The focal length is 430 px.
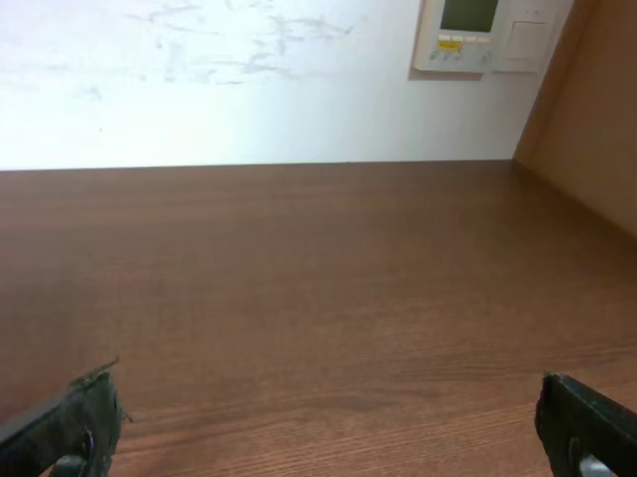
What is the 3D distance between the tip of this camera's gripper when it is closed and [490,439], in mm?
237

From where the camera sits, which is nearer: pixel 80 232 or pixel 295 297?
pixel 295 297

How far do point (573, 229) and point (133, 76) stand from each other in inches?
23.01

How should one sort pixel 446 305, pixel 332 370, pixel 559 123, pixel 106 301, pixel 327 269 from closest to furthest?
pixel 332 370 → pixel 106 301 → pixel 446 305 → pixel 327 269 → pixel 559 123

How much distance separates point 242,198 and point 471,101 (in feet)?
1.291

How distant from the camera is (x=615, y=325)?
1.273 feet

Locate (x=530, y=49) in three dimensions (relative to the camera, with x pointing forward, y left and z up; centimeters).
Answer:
(63.4, -31.9, 28.5)

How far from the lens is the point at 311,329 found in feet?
1.163

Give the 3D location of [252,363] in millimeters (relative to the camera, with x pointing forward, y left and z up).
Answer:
(319, 48, -92)

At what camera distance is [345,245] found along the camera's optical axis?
465 mm

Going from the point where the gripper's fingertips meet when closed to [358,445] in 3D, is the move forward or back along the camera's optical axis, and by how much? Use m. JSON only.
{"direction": "forward", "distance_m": 0.175}

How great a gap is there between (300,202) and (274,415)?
30.4cm

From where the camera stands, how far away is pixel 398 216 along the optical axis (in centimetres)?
53.2

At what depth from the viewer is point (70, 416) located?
0.258 ft

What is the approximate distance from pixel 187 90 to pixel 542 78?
542mm

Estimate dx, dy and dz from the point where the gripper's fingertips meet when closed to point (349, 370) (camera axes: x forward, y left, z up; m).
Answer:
(0.226, -0.021, -0.064)

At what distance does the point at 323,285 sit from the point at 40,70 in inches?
16.27

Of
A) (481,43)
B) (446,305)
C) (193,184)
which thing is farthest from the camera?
(481,43)

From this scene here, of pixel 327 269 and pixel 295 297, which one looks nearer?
pixel 295 297

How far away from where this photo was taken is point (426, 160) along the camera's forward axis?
2.304ft

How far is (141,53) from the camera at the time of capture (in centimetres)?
51.5

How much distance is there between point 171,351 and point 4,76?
404 millimetres

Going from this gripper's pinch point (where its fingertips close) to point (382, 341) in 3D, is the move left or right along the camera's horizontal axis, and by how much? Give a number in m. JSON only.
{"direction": "right", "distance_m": 0.050}

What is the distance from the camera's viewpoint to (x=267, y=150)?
2.051ft

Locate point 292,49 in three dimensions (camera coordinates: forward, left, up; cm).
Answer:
(55.6, 3.3, 24.4)

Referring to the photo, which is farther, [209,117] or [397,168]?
[397,168]

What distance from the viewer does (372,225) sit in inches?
19.97
